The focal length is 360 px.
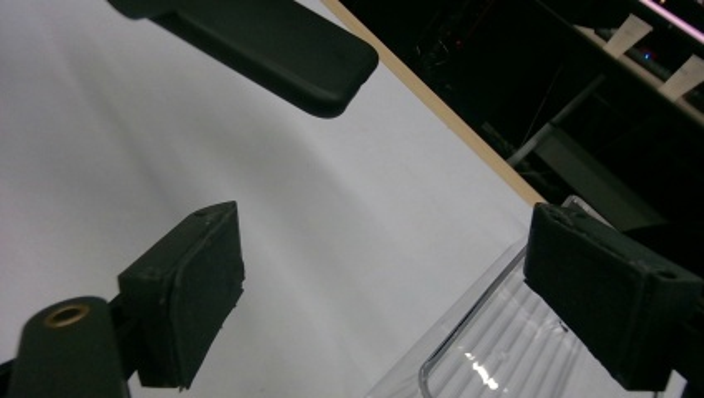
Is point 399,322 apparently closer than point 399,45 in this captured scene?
Yes

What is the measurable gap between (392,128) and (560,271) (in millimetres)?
329

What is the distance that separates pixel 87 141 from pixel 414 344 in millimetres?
245

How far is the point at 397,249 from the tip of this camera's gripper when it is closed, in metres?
0.18

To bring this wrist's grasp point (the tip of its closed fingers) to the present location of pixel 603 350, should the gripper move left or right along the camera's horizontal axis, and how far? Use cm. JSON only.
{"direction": "right", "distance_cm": 4.3}

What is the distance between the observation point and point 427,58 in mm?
1918

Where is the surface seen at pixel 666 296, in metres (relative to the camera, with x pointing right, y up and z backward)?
(0.054, -0.017, -0.061)

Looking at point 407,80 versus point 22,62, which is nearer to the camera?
point 22,62

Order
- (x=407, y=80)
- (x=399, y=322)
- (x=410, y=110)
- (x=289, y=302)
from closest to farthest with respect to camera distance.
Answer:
1. (x=289, y=302)
2. (x=399, y=322)
3. (x=410, y=110)
4. (x=407, y=80)

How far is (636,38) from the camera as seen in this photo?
1048mm

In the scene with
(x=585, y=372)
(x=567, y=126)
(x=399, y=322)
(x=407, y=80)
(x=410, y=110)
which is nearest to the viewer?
(x=399, y=322)

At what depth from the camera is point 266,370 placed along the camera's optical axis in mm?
187

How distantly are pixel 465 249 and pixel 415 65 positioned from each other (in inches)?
67.63

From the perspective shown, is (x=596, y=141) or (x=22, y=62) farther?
(x=596, y=141)

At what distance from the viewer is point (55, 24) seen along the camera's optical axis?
0.912 feet

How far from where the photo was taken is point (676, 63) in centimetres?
122.9

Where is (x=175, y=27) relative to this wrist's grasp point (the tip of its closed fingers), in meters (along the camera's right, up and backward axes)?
(-0.076, 0.072, -0.025)

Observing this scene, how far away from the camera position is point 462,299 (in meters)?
0.28

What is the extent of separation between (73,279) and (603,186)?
1.75 meters

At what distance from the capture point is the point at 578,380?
27.3 cm

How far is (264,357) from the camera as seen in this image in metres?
0.19

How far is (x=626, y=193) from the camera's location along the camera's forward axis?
142.3 centimetres

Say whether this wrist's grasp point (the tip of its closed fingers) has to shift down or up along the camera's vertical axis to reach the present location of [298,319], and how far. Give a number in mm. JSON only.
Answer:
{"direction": "down", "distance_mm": 65}

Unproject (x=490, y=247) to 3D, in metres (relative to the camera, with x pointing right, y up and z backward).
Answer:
(0.131, -0.047, -0.337)

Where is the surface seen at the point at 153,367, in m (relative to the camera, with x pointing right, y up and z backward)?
(-0.036, -0.031, -0.065)

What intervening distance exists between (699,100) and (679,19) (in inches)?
13.80

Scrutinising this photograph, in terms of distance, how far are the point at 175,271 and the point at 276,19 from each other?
14.0cm
